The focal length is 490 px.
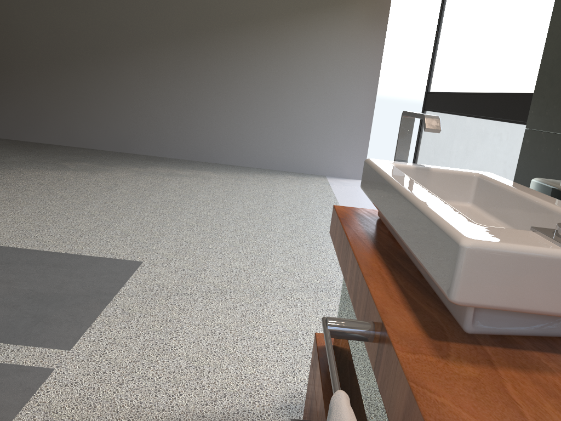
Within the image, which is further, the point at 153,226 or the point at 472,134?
the point at 472,134

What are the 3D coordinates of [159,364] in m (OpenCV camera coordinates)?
(-0.44, 0.57, 1.75)

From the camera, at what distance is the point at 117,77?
19.7 ft

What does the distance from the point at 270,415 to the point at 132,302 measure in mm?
937

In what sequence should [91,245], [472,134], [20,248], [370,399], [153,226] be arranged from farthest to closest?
[472,134], [153,226], [91,245], [20,248], [370,399]

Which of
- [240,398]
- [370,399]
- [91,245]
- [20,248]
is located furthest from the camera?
[91,245]

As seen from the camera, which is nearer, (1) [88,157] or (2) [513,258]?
(2) [513,258]

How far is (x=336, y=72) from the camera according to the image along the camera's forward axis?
5981 mm

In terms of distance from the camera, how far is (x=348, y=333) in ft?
2.37

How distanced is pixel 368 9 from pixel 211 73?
2.04m

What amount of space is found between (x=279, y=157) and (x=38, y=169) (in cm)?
280

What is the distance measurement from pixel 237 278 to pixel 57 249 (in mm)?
1030

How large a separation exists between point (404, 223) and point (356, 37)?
18.0 feet

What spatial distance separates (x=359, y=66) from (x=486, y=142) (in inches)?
108

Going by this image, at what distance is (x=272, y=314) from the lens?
224 centimetres

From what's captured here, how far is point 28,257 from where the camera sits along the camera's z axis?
2.57 meters

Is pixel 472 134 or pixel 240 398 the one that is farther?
pixel 472 134

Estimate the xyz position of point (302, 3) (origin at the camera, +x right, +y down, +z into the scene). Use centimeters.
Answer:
(26, -241, 580)

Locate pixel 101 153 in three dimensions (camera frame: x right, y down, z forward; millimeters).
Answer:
(-2212, -646, 5990)

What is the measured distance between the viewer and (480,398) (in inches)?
20.8

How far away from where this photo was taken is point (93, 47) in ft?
19.5

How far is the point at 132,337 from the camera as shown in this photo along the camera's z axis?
1908 mm

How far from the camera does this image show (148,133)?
20.2 feet
